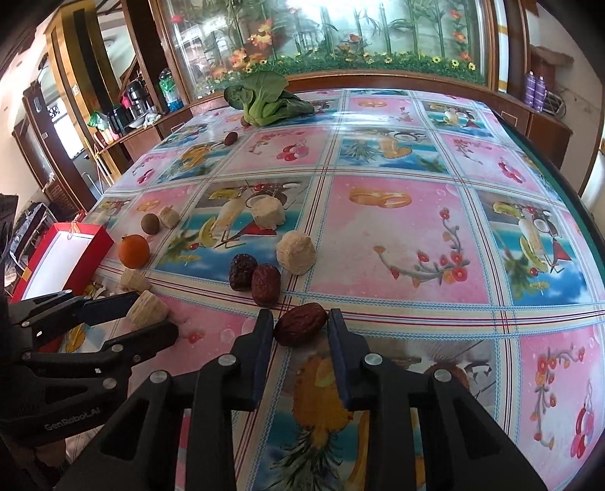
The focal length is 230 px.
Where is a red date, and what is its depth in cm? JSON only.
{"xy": [301, 328], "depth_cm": 11.7}
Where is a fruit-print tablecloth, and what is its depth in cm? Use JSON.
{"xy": [397, 234], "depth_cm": 16.1}
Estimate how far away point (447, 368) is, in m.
0.097
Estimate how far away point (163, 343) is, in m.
0.121
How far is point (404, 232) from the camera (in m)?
0.161
